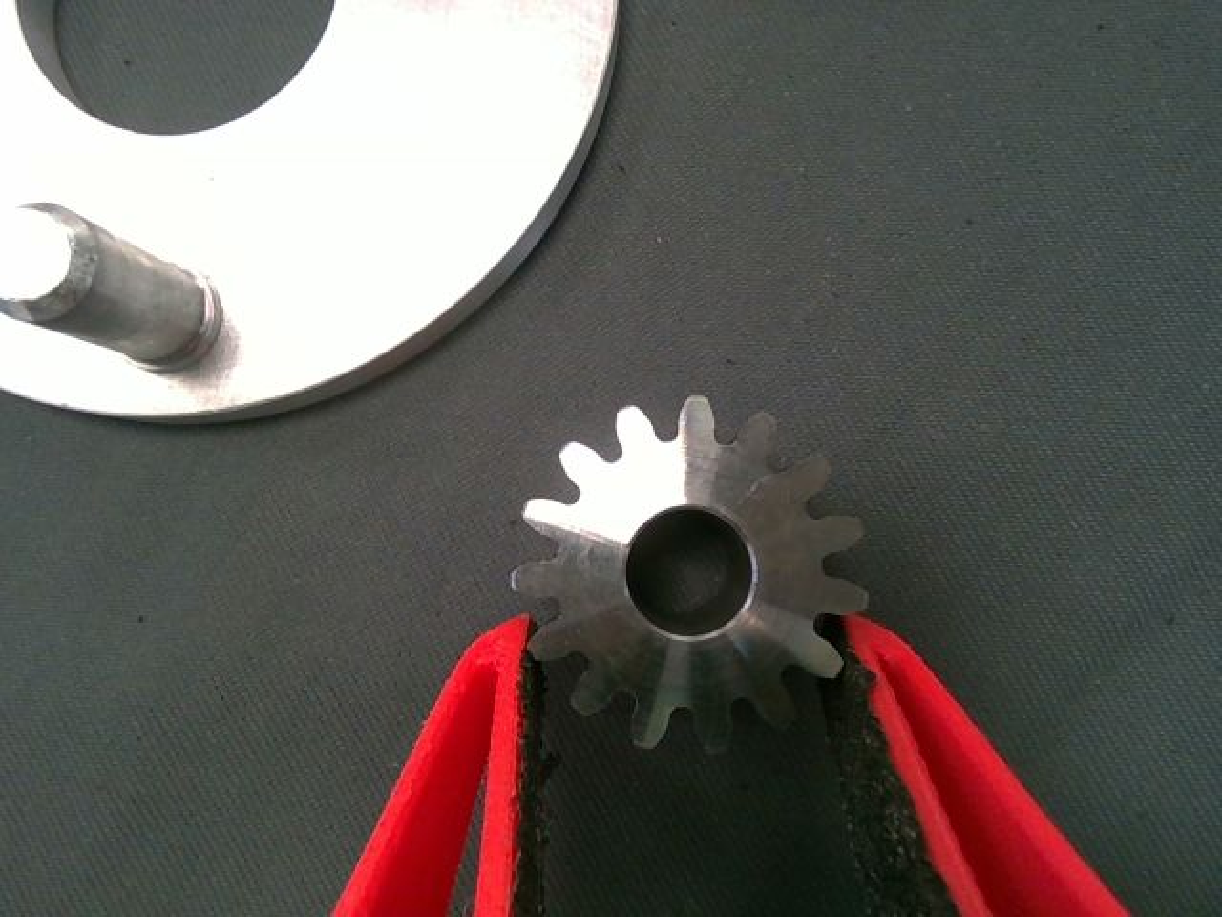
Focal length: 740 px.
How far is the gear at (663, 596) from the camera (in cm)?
8.5
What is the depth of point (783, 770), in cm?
10.6
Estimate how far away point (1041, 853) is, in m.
0.06
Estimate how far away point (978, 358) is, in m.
0.11
